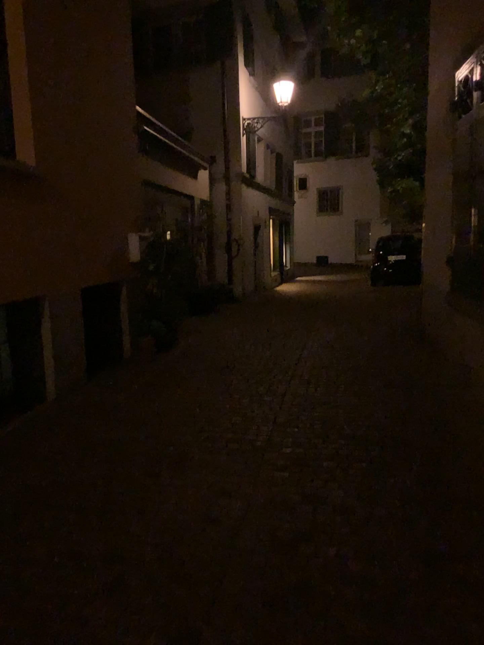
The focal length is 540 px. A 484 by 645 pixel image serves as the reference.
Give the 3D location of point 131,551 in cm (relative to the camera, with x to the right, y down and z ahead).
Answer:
(-53, 113, 257)

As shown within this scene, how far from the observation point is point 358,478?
10.7 feet

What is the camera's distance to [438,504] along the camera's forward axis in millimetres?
2924

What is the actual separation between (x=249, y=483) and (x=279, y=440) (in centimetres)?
71

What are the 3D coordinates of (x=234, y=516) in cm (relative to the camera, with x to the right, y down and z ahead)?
(-4, 108, 288)

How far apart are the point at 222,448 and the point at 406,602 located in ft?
5.99

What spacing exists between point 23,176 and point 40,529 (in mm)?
2821

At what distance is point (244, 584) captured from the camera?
2332mm

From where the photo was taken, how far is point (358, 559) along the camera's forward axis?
2471 mm

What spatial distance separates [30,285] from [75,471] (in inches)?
71.1

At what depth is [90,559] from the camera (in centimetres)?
251

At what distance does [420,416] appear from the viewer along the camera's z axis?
14.2 feet

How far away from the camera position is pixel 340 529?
2732mm

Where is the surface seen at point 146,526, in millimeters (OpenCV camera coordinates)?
(-492, 1096, 2779)

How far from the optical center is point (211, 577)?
2385 mm

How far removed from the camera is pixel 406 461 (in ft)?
11.4

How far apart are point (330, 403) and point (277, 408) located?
19.2 inches
